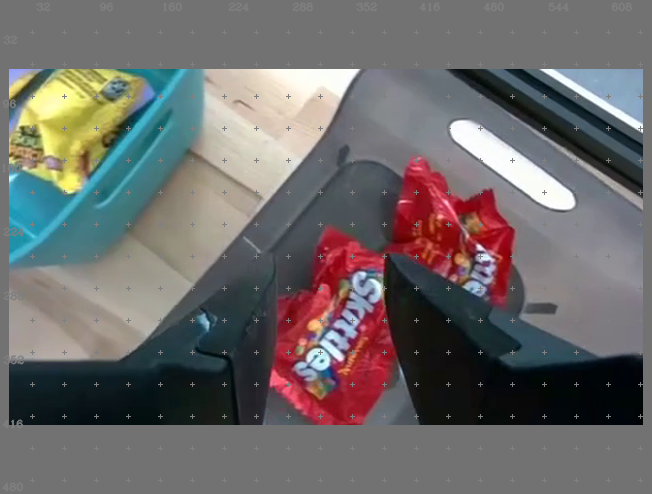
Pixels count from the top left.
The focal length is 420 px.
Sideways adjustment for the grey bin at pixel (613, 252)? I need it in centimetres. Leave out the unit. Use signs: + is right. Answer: +11.9
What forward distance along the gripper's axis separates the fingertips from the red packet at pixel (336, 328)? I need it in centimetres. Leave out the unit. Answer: 6.3
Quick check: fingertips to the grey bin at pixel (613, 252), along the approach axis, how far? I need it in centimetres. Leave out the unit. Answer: 5.9
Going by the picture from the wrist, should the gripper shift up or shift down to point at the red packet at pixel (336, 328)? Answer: down
